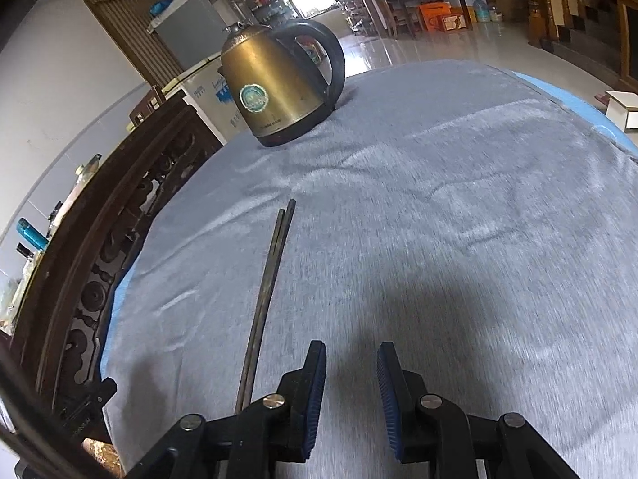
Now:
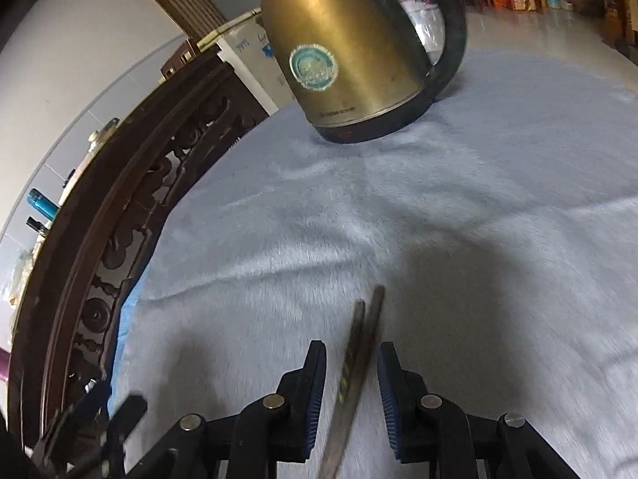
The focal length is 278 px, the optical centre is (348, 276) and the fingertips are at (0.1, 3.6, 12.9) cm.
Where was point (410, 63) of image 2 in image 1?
[312, 87]
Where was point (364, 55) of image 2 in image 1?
[283, 86]
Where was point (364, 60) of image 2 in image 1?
[283, 89]
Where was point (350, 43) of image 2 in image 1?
[275, 80]
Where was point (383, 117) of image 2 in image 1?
[298, 123]
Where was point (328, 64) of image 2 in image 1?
[263, 94]
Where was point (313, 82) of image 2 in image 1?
[254, 107]
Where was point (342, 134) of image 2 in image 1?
[275, 138]
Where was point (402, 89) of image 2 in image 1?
[309, 104]
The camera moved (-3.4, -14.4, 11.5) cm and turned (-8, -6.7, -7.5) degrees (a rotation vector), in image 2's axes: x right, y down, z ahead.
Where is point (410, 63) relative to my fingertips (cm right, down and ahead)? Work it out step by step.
In image 1: (312, 87)
Lens distortion: too large to triangulate
Estimated depth ≈ 20.4 cm
Right of the camera ≈ 6.0 cm
Down from the camera ≈ -20.5 cm
Offset = (right, down, depth) - fingertips = (6.0, -20.5, 20.4) - (0.1, 3.6, 12.9) = (5.9, -24.1, 7.5) cm
Between the fingers? no
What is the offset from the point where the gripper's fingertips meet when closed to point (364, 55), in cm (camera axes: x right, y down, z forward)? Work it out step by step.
In image 1: (283, 86)
Lens distortion: too large to triangulate
Estimated depth ≈ 19.0 cm
Right of the camera ≈ 1.5 cm
Down from the camera ≈ -19.8 cm
Offset = (right, down, depth) - fingertips = (1.5, -19.8, 19.0) - (0.1, 3.6, 12.9) = (1.4, -23.4, 6.1) cm
Between the fingers? no
